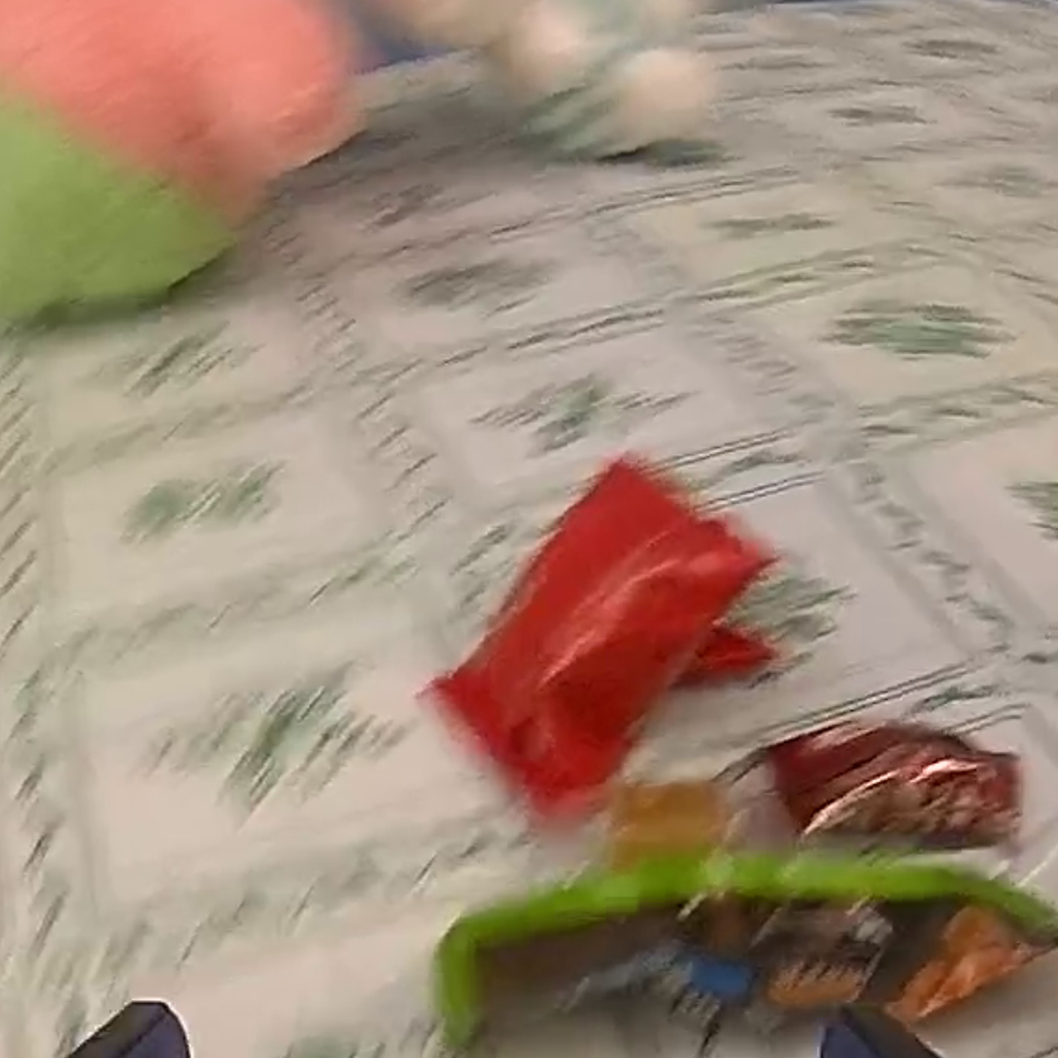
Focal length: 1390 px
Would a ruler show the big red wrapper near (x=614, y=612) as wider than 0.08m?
no
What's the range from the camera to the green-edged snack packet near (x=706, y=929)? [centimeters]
19.9cm
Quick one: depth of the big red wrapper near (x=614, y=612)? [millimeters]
250mm
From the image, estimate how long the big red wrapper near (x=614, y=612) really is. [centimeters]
6.2cm
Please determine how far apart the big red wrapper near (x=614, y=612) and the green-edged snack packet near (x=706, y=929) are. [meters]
0.072m
